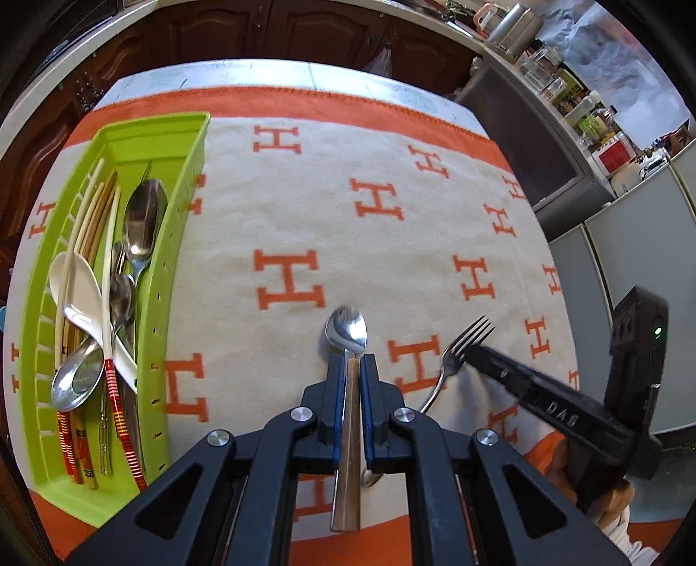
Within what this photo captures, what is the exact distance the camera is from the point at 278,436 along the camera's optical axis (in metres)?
0.069

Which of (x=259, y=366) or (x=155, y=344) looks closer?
(x=155, y=344)

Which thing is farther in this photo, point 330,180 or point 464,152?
point 464,152

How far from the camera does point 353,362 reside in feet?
0.411

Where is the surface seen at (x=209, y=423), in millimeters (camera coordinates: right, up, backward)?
(-87, -81, -139)

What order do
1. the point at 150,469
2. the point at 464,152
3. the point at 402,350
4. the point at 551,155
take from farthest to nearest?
the point at 551,155 → the point at 464,152 → the point at 402,350 → the point at 150,469

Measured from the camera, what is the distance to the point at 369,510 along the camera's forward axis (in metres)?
0.147

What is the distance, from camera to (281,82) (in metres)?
0.266

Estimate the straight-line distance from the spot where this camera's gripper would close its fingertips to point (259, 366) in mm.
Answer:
64

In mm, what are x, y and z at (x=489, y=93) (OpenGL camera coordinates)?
(483, 685, -616)

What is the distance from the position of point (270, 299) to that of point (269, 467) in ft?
0.429

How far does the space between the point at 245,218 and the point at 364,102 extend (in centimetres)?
24.1

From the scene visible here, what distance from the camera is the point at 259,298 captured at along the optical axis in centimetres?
17.5

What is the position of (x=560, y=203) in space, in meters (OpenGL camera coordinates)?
(0.552, 0.239, -0.498)

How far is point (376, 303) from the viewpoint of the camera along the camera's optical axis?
0.199 metres

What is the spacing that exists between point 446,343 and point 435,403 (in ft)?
0.166

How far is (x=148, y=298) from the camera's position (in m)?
0.111

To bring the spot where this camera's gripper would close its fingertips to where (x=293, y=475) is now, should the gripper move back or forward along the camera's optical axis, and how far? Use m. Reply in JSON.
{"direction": "back", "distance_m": 0.065}

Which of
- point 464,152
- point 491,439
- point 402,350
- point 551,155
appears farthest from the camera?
point 551,155

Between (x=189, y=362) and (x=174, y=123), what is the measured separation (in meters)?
0.190

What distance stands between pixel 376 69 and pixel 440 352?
36.04 inches

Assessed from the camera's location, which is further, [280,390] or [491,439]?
[280,390]

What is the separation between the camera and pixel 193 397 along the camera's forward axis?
0.141 m

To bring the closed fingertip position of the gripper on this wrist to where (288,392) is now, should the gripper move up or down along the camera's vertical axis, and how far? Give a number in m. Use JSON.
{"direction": "down", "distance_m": 0.027}

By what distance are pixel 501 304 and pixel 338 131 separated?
251mm

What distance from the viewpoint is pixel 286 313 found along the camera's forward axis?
17.7cm

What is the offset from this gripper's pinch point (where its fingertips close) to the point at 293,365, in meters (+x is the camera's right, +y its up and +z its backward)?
(-0.034, -0.011, -0.037)
